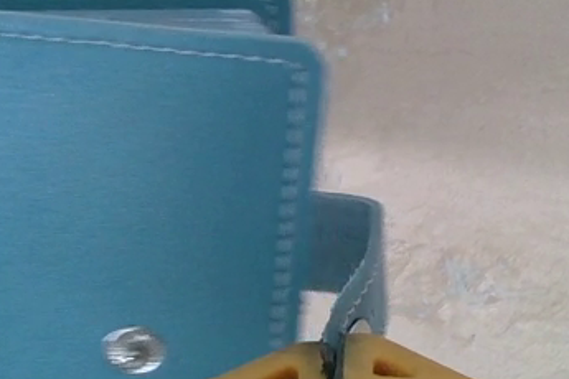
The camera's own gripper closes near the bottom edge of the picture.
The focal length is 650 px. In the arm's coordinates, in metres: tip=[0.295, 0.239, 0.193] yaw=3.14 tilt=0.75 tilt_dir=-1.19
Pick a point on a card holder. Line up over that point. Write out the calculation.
Card holder: pixel (58, 190)
Spot straight below the gripper: (490, 314)
Offset right in the image ≈ -0.036 m
Offset up in the image ≈ 0.025 m
Image right, in the arm's axes = (cos(yaw), sin(yaw)) = (cos(3.14), sin(3.14)) = (-1.000, 0.002)
Image up, in the arm's axes = (-sin(yaw), cos(yaw)) = (-0.002, -1.000)
Move = offset right × image right + offset up × image up = -0.036 × (-1.000, 0.002) + 0.025 × (-0.002, -1.000) = (0.036, -0.025) m
New position = tip + move = (0.295, 0.239) + (0.036, -0.025) = (0.331, 0.214) m
Length of the move = √(0.036² + (-0.025)²) = 0.044 m
Already lined up (within 0.02 m)? 0.044 ≥ 0.02, so no
